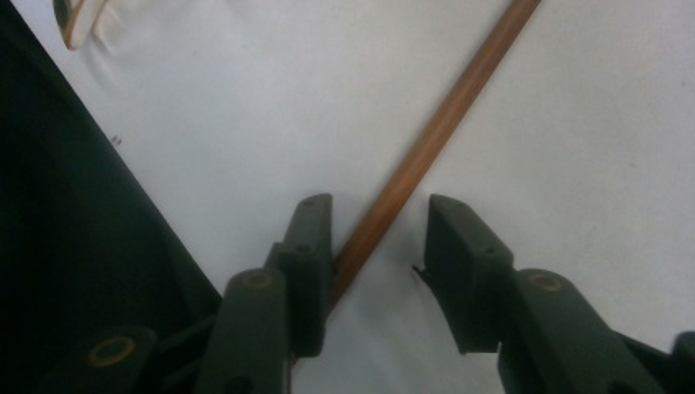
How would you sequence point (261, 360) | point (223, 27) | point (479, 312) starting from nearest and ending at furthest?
point (261, 360)
point (479, 312)
point (223, 27)

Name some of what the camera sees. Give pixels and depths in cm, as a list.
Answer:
- chopstick (426, 148): 11.0 cm

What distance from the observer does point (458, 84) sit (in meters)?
0.11

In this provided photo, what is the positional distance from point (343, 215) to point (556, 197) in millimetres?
67

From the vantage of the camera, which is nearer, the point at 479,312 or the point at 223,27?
the point at 479,312

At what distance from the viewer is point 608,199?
111mm

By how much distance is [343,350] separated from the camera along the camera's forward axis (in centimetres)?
11.6

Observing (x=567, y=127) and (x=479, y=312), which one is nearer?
(x=479, y=312)

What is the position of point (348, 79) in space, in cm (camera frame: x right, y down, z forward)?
(0.0, -3.6, 10.8)

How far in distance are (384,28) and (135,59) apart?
0.250 feet

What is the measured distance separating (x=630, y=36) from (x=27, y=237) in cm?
21.8

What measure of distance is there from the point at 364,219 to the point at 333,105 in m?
0.04

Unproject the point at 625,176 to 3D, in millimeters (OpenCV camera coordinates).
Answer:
(87, -6, 111)

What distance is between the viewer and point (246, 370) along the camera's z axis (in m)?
0.05

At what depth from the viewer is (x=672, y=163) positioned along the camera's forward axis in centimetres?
11.0

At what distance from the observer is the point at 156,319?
4.98 inches

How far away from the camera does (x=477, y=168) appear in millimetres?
111

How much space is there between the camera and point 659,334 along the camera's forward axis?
0.12 meters
